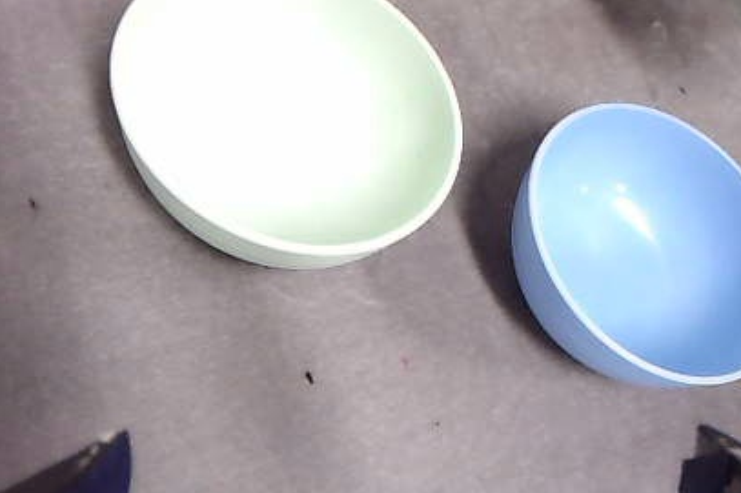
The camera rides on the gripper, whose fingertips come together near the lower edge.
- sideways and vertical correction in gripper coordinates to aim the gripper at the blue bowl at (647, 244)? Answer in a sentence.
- The gripper should go 117 millimetres right and 53 millimetres down.
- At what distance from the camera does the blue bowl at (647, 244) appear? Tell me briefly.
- Somewhere near 418 millimetres.
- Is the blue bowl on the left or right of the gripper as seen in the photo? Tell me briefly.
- The blue bowl? right.
